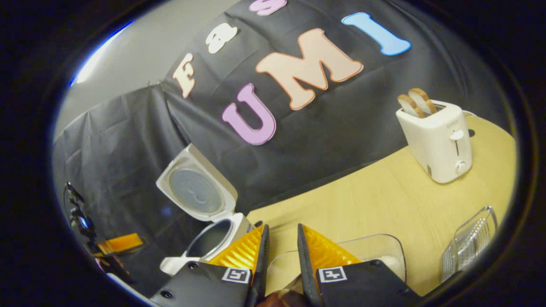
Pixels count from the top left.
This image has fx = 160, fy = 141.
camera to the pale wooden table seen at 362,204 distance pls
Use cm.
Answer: 34.8 cm
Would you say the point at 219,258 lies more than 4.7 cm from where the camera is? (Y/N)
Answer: Y
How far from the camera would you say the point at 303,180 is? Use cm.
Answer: 72.3 cm
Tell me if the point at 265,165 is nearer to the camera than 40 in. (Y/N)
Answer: Y
